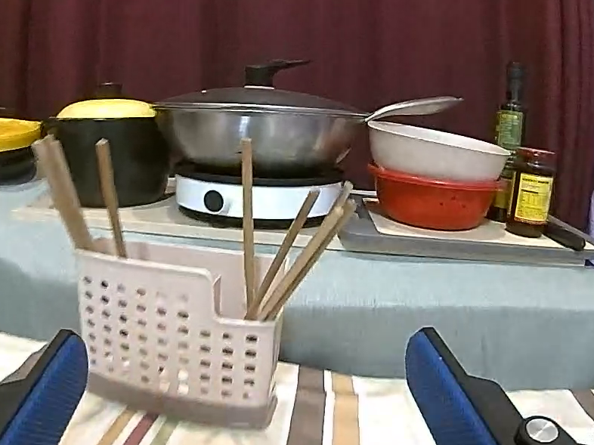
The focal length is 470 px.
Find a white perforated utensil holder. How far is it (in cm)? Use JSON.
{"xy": [169, 341], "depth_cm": 37.8}
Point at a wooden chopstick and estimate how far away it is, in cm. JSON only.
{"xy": [295, 232], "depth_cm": 30.2}
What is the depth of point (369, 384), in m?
0.469
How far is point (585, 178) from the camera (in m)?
0.757
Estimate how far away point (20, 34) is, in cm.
109.7
